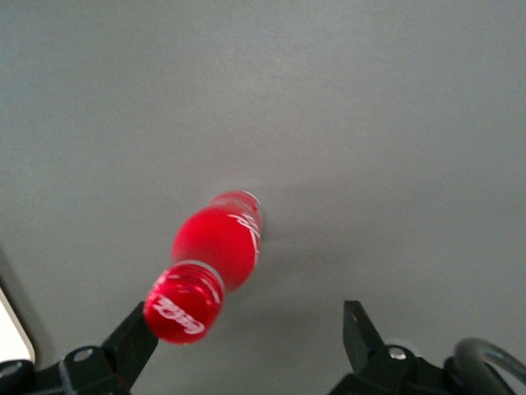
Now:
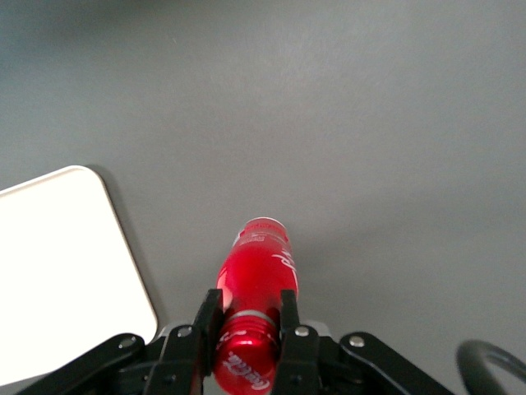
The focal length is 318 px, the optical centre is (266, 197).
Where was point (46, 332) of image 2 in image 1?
out of view
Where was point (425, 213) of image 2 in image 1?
[389, 161]
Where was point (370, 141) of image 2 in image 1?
[305, 66]
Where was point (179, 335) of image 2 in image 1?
on the gripper
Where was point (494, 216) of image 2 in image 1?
[480, 158]
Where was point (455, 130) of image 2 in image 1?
[420, 41]
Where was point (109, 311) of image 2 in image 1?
out of view
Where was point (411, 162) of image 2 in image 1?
[364, 91]
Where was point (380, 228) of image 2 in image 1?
[331, 187]
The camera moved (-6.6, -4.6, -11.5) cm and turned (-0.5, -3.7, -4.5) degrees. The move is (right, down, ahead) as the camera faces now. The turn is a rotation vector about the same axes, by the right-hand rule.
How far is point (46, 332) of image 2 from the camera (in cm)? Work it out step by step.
Same point in image 1: out of view, so can't triangulate
Estimated depth ≈ 46.0 cm
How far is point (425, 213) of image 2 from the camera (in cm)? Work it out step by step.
Same point in image 1: (389, 161)
Lens distortion: small
Corrected for the turn = (389, 161) rotated by (0.5, 3.7, 4.5) degrees = (416, 168)
Disparity in y = 168 - 213 = -45 px
Pixels from centre = 168 - 197 = -29 px
Depth = (focal length * move down - pixels from centre * move ahead) / disparity = (318 * (-4.6) - (-29) * (-11.5)) / (-45) = (-1462.8 - 333.5) / (-45) = -1796.3 / (-45) = 39.9 cm
